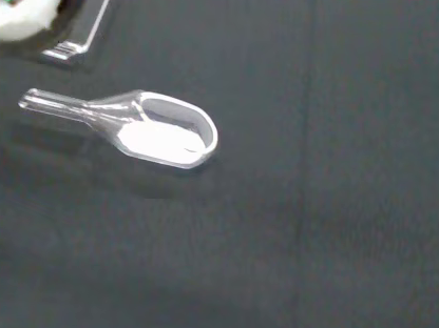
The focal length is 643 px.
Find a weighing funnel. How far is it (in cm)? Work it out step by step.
Location: (137, 127)
Endpoints: (23, 95), (218, 143)
Size in pixels = sqrt((218 - 23)^2 + (143 - 95)^2) = 201 px
True size: about 11.2 cm
Depth = focal length * true size / size in pixels = 643 * 11.2 / 201 = 35.8 cm
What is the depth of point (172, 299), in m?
0.313
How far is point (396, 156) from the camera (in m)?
0.391
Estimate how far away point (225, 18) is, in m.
0.424
